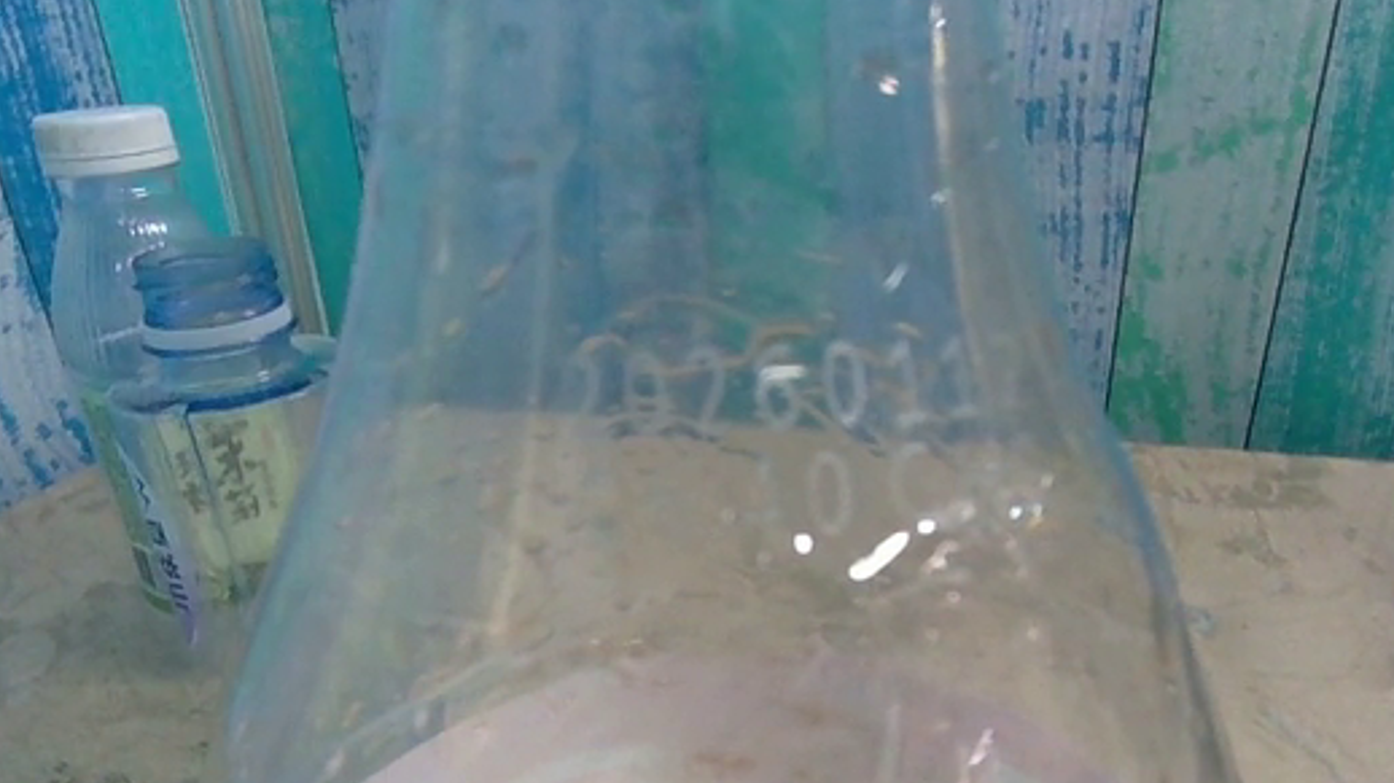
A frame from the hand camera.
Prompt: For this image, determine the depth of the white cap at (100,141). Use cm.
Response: I'd estimate 32.6 centimeters.

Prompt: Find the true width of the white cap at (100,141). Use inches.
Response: Best guess: 0.8 inches.

